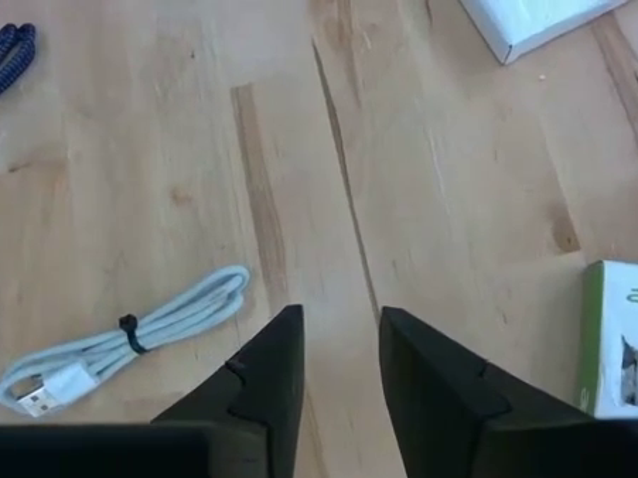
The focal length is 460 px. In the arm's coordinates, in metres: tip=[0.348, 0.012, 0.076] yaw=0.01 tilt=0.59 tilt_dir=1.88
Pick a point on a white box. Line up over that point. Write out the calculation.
White box: pixel (521, 23)
Spot straight below the gripper: (371, 336)
Error right in the picture ≈ 0.066 m
Error up in the picture ≈ 0.127 m
Picture right, in the arm's axes = (cos(yaw), sin(yaw)) = (cos(0.01), sin(0.01)) = (1.000, 0.010)
Picture up, in the arm's axes = (-sin(yaw), cos(yaw)) = (-0.010, 1.000)
Move = error right * picture right + error up * picture up = 0.066 * (1.000, 0.010) + 0.127 * (-0.010, 1.000) = (0.065, 0.128) m
New position = tip + move = (0.348, 0.012) + (0.065, 0.128) = (0.413, 0.140) m
Length of the move = sqrt(0.065^2 + 0.128^2) = 0.144 m
Lined up before moving (within 0.02 m)? 0.144 >= 0.02, so no
